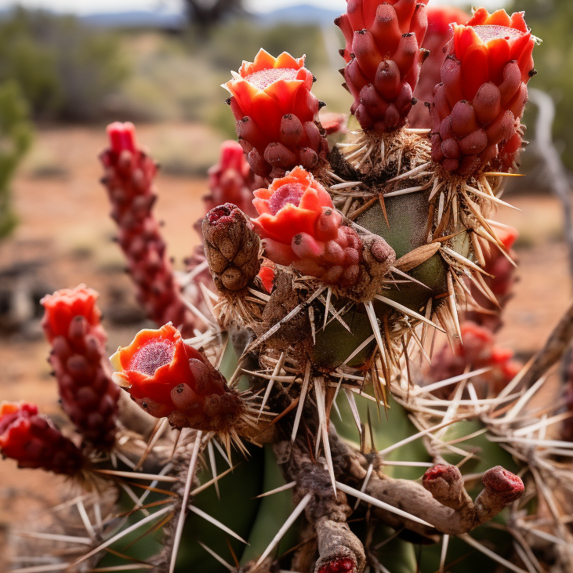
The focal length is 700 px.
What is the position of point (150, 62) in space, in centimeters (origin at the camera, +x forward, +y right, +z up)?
(1793, -348, 573)

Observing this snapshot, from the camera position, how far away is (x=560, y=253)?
21.1ft

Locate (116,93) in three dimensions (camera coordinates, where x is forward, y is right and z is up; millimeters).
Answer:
(14520, -3495, 3974)

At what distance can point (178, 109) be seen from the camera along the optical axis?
14715mm

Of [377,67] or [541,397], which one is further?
[541,397]

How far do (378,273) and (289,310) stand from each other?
17 cm

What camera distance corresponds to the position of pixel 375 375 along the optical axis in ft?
4.19

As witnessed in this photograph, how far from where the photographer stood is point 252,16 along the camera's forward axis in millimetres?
27518

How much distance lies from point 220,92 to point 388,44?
13.8 metres

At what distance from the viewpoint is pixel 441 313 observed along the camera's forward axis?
1.25 metres

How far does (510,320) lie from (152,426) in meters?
3.87

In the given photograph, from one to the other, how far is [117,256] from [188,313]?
4.25 metres

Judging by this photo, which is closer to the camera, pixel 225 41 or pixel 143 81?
pixel 143 81

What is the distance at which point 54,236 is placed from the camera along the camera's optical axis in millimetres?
7091

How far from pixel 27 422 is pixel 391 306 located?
87 centimetres

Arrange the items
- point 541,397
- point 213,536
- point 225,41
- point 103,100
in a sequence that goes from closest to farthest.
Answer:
1. point 213,536
2. point 541,397
3. point 103,100
4. point 225,41

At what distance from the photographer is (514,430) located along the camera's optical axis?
67.3 inches

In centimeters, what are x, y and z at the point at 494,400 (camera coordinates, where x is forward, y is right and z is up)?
(163, 49, -27)

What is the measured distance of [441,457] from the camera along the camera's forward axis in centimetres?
155

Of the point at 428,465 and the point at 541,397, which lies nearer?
the point at 428,465

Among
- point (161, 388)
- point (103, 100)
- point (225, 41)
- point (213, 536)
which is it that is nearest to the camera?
point (161, 388)

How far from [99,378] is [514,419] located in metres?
0.98

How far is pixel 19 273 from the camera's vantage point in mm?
5693
